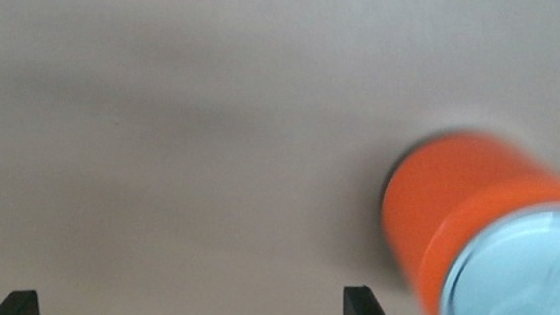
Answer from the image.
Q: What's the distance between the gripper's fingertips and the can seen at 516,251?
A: 0.333 m.
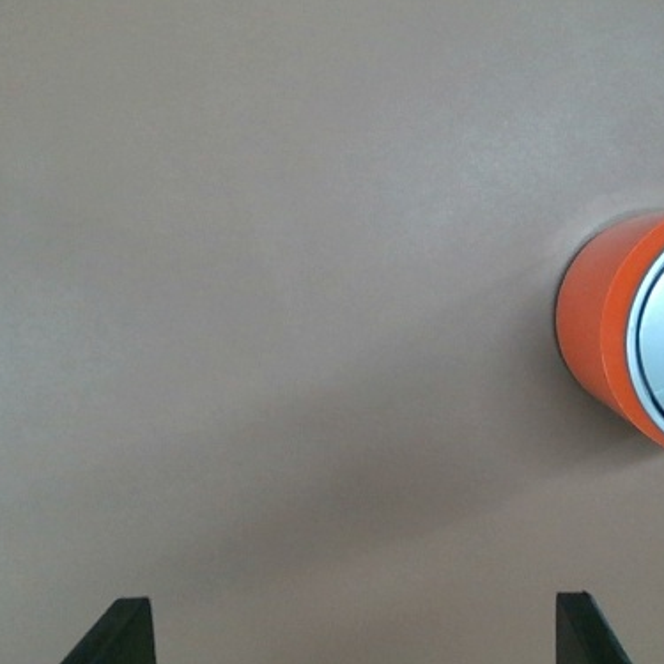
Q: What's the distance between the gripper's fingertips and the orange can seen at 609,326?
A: 0.338 m.
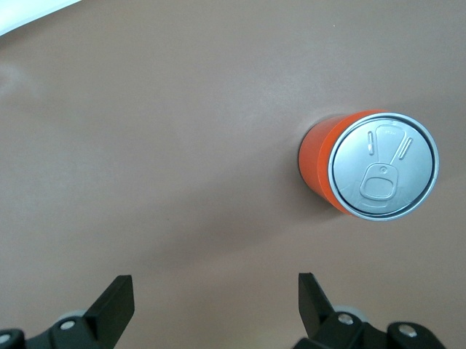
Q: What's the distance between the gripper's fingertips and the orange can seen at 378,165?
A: 0.351 m.
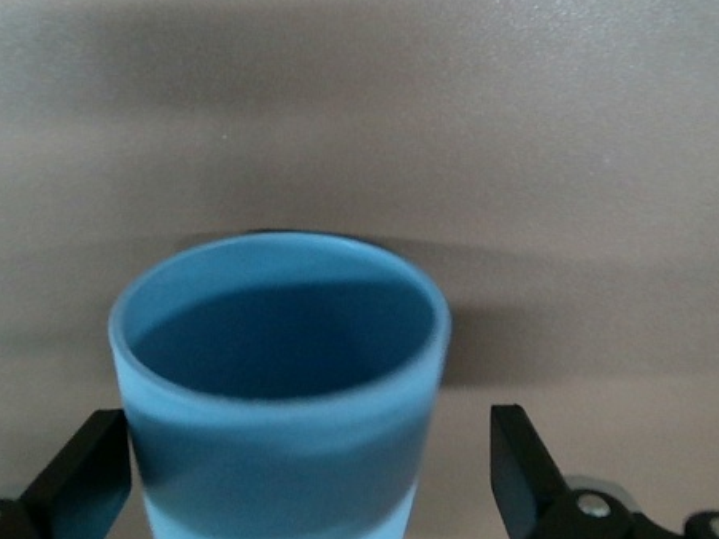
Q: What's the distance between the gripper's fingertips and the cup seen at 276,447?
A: 0.048 m.
